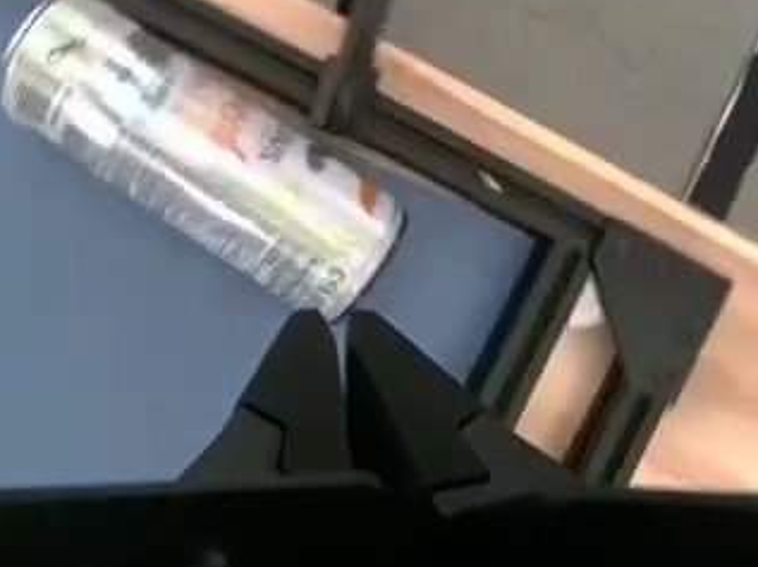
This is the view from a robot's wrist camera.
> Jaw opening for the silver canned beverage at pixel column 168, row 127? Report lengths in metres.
0.055 metres.
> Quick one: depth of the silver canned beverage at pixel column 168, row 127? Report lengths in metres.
0.261 metres.
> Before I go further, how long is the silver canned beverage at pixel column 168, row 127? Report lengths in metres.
0.149 metres.
